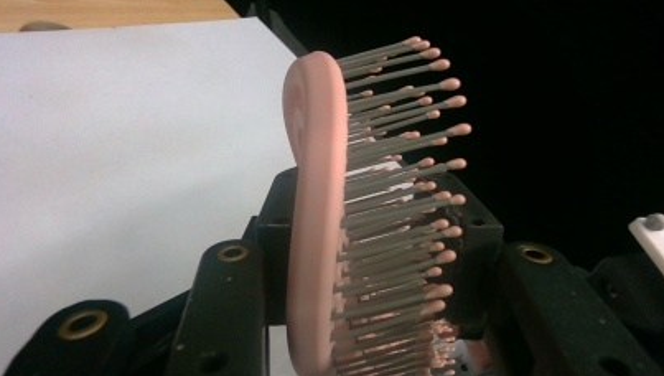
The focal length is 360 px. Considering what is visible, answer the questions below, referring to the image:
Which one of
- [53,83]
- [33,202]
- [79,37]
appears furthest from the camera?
[79,37]

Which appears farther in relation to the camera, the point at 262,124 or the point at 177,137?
the point at 262,124

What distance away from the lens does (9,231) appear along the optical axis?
219 mm

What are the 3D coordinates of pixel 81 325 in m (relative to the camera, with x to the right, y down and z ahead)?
(-0.040, 0.022, 0.056)

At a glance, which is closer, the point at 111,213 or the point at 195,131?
the point at 111,213

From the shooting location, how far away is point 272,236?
0.08 metres

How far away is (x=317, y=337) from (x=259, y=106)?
358 mm

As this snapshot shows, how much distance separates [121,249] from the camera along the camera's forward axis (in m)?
0.24

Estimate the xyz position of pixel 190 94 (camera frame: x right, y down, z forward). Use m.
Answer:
(-0.143, -0.094, 0.357)

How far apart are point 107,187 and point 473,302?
0.892ft

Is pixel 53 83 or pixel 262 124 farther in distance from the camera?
pixel 262 124

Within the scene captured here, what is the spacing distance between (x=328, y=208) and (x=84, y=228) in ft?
0.80

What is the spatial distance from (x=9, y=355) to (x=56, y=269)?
4.9cm

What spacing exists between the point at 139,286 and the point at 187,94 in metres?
0.20

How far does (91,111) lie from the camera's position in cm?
29.3

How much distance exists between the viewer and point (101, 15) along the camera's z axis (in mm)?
387

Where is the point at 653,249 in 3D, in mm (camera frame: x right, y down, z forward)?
(124, 24, 138)

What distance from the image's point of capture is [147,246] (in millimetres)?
254

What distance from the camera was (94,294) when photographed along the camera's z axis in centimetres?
22.2

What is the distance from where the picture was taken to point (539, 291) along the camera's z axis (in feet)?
0.20

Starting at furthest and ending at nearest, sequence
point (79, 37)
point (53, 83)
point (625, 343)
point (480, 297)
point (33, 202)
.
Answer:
point (79, 37) → point (53, 83) → point (33, 202) → point (480, 297) → point (625, 343)

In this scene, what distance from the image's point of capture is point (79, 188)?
0.834 feet

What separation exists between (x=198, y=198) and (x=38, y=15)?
258 millimetres
